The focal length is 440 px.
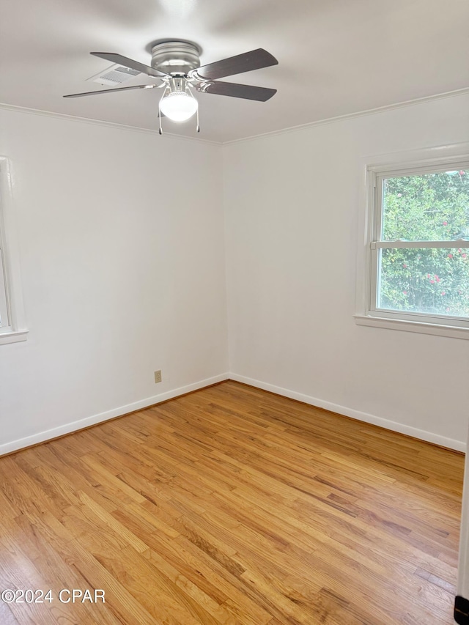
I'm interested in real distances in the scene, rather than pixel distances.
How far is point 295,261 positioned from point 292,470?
1.85 m

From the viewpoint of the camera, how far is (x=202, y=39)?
201 cm

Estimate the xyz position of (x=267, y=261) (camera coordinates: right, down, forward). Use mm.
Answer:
(320, -493, 4199)

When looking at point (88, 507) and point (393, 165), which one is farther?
point (393, 165)

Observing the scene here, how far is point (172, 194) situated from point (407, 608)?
3.47 m

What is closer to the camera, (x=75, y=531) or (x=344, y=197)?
(x=75, y=531)

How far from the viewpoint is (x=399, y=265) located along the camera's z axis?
3.34 meters

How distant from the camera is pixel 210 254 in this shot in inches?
175

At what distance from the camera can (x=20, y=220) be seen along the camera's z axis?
10.4ft

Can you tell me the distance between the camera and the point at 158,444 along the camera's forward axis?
3369 mm

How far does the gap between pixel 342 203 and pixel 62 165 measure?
2217 mm

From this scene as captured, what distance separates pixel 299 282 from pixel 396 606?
8.53ft

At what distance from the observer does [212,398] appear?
13.9 feet

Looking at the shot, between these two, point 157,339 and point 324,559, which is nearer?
point 324,559

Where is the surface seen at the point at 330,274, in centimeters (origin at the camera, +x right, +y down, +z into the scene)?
(82, -32, 373)

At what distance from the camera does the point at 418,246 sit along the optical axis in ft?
10.5

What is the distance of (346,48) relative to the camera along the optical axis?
83.7 inches

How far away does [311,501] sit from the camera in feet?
8.56

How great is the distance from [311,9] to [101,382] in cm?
307

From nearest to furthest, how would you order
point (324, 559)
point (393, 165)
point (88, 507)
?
point (324, 559)
point (88, 507)
point (393, 165)

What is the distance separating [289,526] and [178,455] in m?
1.08

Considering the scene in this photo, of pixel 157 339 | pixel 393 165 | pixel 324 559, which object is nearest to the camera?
pixel 324 559

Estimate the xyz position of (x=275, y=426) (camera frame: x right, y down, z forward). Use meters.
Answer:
(0.34, 0.95, 3.64)
